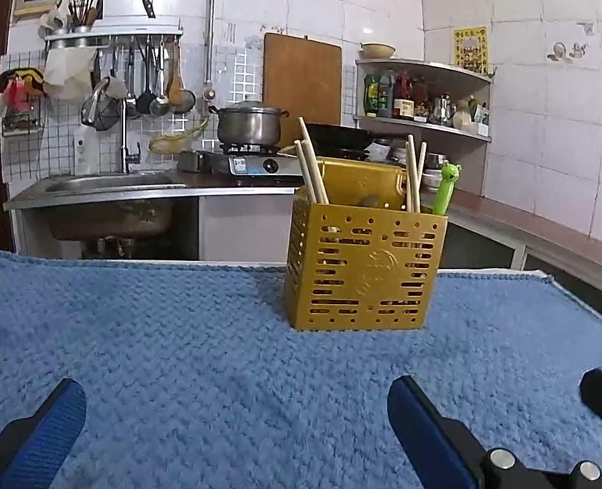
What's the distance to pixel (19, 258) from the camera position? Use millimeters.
It's about 425 mm away.

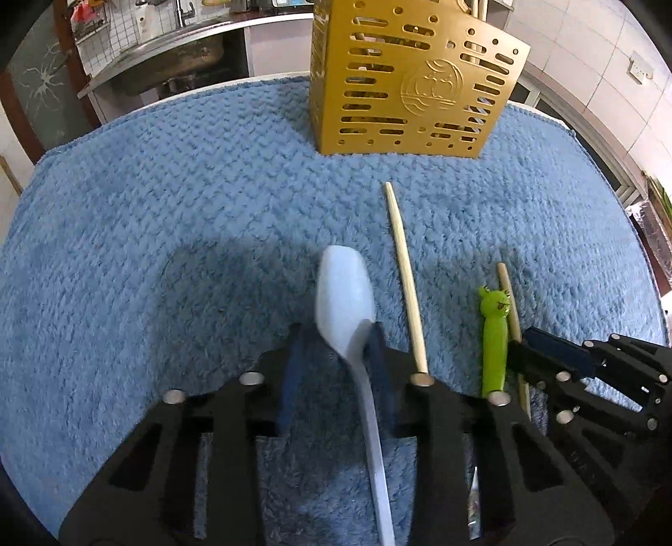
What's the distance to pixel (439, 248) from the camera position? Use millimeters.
It's about 154 mm away.

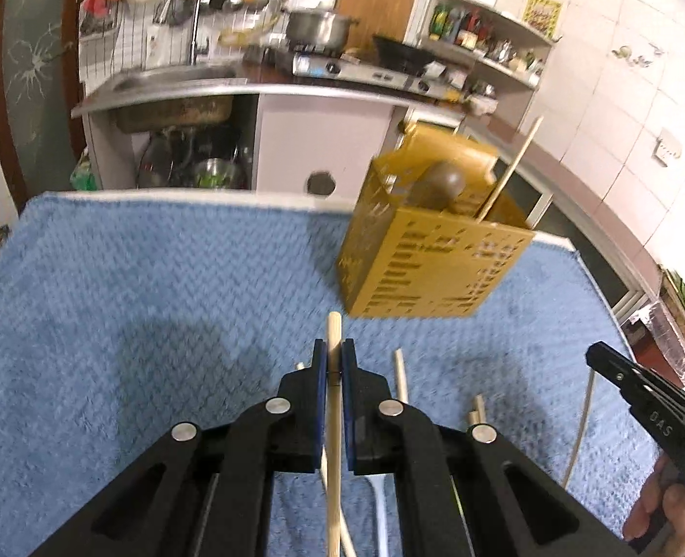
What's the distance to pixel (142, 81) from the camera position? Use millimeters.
It's about 707 mm away.

